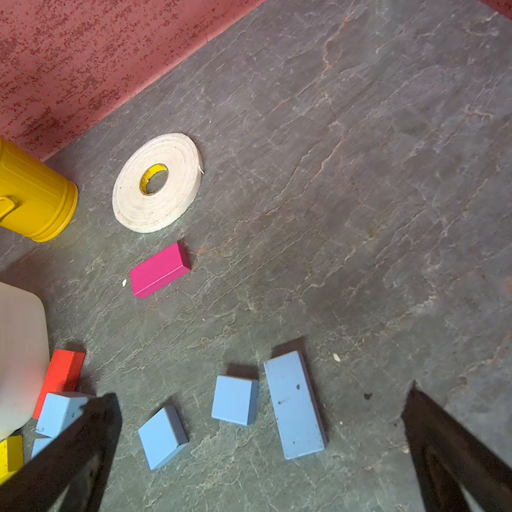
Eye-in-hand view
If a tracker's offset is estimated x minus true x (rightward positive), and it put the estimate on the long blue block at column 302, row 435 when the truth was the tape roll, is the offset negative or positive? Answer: positive
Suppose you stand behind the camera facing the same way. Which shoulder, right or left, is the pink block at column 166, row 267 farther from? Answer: right
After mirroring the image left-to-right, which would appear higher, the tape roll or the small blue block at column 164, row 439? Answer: the tape roll
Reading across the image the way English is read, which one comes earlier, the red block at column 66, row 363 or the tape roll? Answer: the red block
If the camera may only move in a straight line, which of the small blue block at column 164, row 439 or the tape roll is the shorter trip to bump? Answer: the small blue block
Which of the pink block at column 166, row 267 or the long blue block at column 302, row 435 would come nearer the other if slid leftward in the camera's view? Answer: the long blue block
